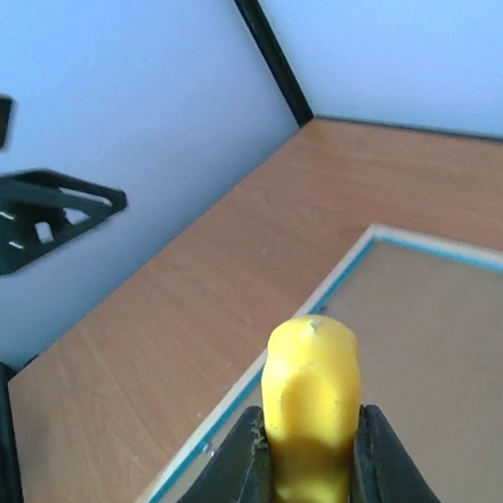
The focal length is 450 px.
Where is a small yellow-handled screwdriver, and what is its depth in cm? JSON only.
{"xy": [310, 376], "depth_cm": 7.7}
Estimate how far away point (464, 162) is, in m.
0.57
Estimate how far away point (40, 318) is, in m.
0.77
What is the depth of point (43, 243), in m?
0.32
